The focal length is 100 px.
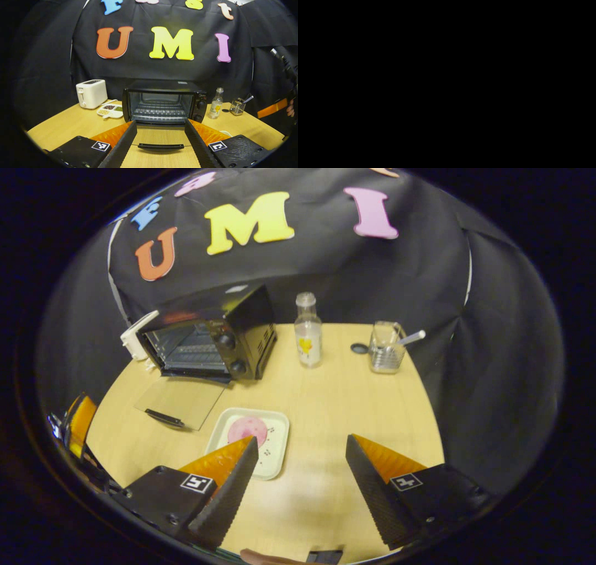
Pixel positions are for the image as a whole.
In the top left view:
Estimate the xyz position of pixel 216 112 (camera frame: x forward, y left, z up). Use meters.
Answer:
(0.397, -0.316, -0.160)

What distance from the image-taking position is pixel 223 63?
2.122 feet

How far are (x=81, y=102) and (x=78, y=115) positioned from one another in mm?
92

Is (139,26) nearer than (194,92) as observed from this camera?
No

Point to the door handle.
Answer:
(160, 146)

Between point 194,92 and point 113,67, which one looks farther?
point 113,67

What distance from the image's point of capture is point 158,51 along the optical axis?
697mm

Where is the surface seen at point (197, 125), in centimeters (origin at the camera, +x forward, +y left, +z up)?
(11.6, -6.3, -6.4)

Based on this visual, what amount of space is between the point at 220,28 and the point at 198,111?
32.22 inches

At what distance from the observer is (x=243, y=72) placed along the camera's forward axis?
61.3cm

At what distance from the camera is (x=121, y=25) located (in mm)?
680

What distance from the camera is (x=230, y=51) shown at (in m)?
0.612

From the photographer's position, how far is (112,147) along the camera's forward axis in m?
0.075

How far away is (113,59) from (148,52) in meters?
0.268

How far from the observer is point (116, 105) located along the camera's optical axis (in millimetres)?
585

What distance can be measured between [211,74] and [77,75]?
3.670 feet

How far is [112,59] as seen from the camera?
0.716 metres
